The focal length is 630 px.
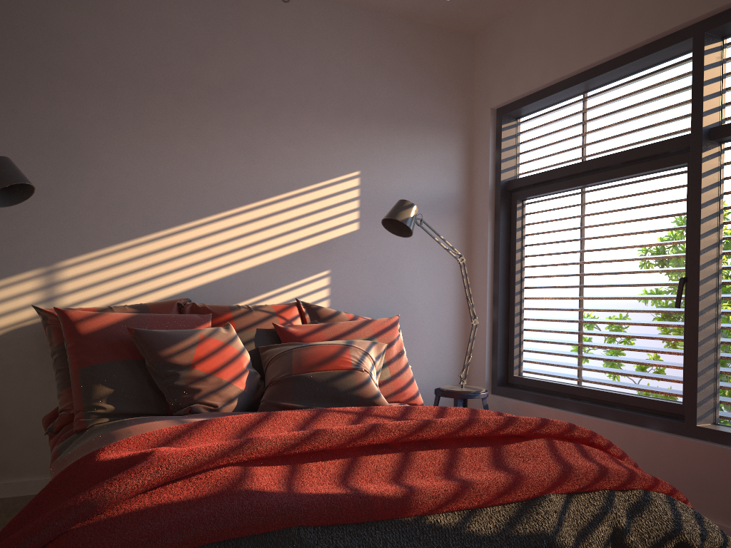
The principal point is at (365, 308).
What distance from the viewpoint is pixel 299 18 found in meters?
3.87

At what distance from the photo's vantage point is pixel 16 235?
3215 millimetres

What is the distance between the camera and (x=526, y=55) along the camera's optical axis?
13.0ft

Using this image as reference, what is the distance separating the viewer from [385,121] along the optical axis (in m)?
4.14

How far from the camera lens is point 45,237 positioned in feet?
10.7

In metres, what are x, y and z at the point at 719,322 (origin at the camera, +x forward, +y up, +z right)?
(2.97, -0.06, 1.66)

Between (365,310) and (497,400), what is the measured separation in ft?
3.46

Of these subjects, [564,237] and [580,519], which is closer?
[580,519]

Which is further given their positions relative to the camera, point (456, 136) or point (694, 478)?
point (456, 136)

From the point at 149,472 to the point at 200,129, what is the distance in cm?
252

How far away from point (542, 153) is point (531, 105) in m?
0.31

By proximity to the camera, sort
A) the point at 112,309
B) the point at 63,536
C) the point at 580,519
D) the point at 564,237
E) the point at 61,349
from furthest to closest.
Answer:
the point at 564,237, the point at 112,309, the point at 61,349, the point at 580,519, the point at 63,536

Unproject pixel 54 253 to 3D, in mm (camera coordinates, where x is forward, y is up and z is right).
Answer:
(3294, 287, -1620)

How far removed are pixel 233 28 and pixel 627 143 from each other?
2.33m

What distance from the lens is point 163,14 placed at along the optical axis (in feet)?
11.5

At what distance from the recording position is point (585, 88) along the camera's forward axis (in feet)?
12.1

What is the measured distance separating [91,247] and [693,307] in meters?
3.04

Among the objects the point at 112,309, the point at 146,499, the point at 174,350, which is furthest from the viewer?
the point at 112,309

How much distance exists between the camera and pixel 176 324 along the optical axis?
3104 millimetres

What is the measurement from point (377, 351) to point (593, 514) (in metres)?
1.54

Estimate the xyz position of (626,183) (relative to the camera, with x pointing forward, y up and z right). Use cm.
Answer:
(346, 68, 143)

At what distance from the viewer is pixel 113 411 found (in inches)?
105

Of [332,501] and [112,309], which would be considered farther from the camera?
[112,309]
